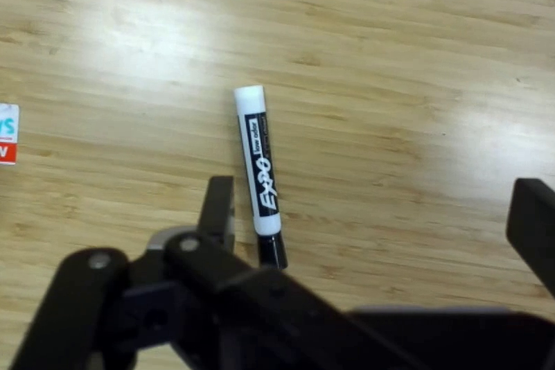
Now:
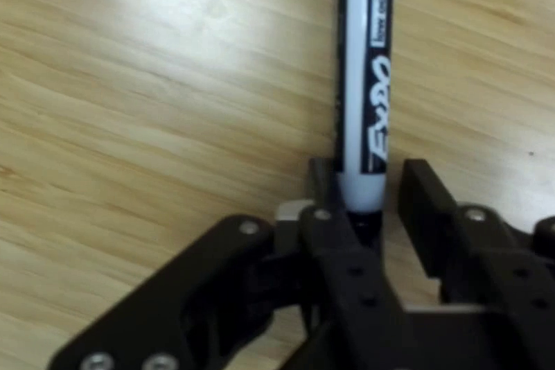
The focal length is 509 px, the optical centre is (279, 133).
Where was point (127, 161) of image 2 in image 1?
[153, 229]
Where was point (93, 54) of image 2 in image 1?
[124, 178]
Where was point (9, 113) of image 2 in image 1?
[86, 217]
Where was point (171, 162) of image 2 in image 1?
[176, 225]
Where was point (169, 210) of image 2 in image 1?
hidden
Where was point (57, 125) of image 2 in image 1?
[113, 217]
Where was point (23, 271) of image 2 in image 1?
hidden
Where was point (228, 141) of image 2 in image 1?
hidden
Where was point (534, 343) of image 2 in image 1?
on the gripper
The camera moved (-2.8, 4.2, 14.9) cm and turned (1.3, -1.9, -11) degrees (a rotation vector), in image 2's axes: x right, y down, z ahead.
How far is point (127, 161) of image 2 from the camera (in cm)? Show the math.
Match in image 1: (153, 229)
Lens distortion: small
Without the rotation = (153, 229) rotated by (-1.3, 1.9, 11) degrees = (153, 216)
Parallax in y = 216 - 161 = 55 px
Pixels from centre = 216 - 133 = 83 px
Depth = (focal length × move down - pixels from centre × move ahead) / parallax = (509 × 4.2 - 83 × 14.9) / 55 = (2137.8 - 1236.7) / 55 = 901.1 / 55 = 16.4 cm
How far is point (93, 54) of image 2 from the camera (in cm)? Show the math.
Match in image 1: (124, 178)
Lens distortion: small
Without the rotation = (124, 178) rotated by (-1.3, 1.9, 11) degrees = (135, 161)
Parallax in y = 161 - 54 = 107 px
Pixels from centre = 161 - 133 = 28 px
Depth = (focal length × move down - pixels from centre × move ahead) / parallax = (509 × 4.2 - 28 × 14.9) / 107 = (2137.8 - 417.2) / 107 = 1720.6 / 107 = 16.1 cm
